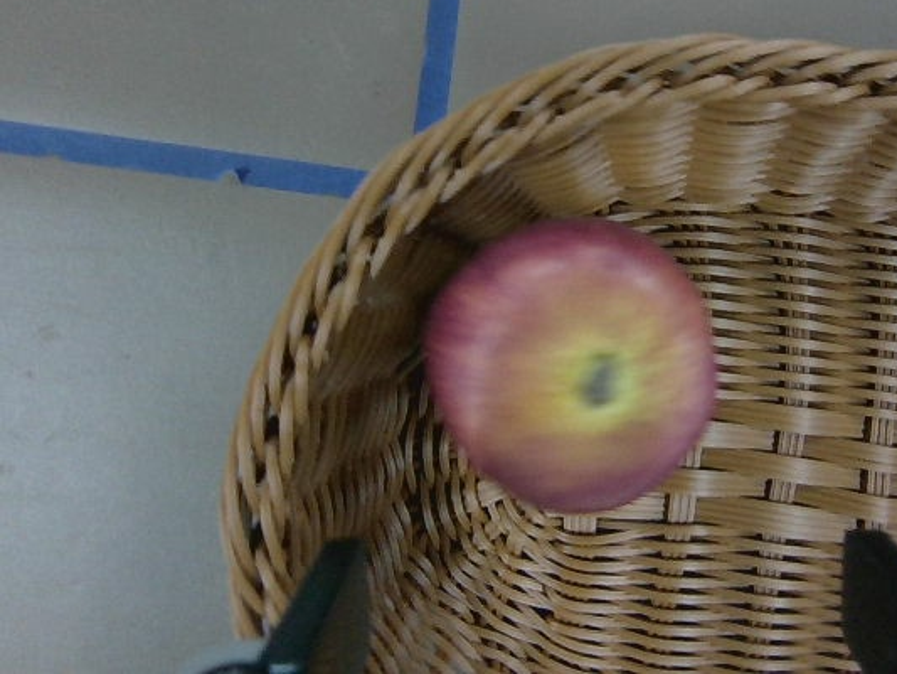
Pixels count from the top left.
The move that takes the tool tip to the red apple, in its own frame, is 6 millimeters left, 38 millimeters up and 34 millimeters forward.
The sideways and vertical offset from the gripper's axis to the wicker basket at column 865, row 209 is 89 millimeters right and 68 millimeters up.
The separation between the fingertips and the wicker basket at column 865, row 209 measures 145 millimeters.
